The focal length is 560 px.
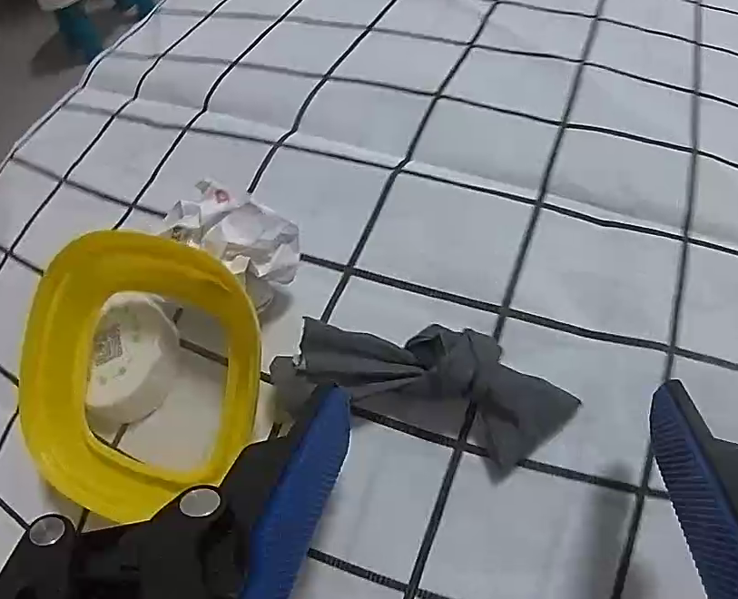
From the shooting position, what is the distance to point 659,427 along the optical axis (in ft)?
0.33

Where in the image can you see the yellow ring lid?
(44, 371)

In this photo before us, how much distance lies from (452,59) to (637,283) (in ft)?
0.39

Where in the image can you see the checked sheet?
(679, 99)

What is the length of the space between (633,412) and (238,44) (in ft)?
0.73

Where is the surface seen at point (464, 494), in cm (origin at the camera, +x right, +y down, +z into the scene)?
(2.1, 4.7, 12.9)

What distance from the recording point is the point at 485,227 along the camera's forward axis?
0.16 meters

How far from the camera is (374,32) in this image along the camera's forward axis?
222 millimetres

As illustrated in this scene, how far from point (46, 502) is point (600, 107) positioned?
23.1cm

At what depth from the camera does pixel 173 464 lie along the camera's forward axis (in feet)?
0.47

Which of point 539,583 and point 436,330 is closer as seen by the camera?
point 539,583

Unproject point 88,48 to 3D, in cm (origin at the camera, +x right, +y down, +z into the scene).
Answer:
(-67.4, -53.8, 107.0)

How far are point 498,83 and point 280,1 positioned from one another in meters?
0.13

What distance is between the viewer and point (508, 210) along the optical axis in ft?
0.54

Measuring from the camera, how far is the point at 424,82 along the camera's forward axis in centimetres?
20.0

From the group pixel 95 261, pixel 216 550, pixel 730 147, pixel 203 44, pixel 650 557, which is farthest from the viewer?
pixel 203 44

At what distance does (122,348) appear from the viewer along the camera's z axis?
0.15 meters

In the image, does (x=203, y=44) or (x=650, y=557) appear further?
(x=203, y=44)

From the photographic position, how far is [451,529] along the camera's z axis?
12.5 centimetres
